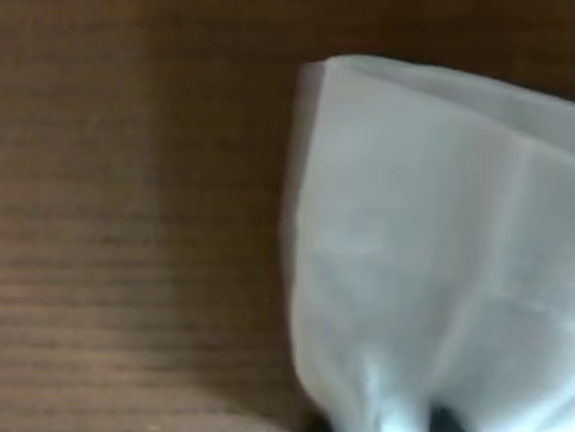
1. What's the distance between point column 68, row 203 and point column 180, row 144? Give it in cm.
1.9
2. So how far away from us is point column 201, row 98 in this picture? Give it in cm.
8.2
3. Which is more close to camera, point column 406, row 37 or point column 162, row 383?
point column 406, row 37
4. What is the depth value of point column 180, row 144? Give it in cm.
8.5
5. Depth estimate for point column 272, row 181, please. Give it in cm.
8.3
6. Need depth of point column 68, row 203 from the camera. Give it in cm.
9.1
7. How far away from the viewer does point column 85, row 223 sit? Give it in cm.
9.1
